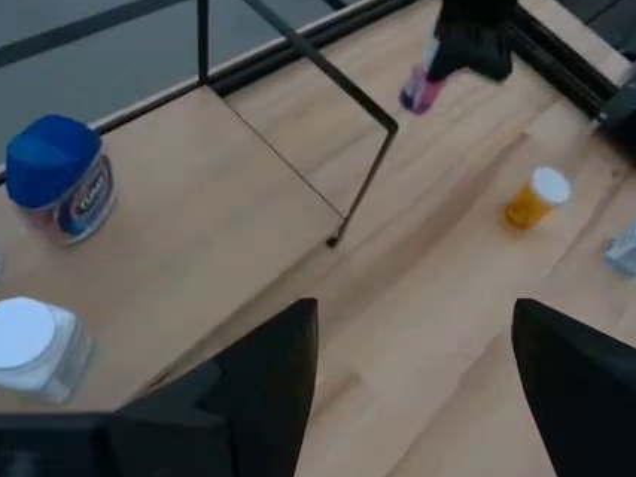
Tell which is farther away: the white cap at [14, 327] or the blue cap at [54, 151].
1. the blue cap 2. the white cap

1

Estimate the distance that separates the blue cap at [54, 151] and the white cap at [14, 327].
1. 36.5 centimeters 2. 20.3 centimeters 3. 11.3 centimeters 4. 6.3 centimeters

3

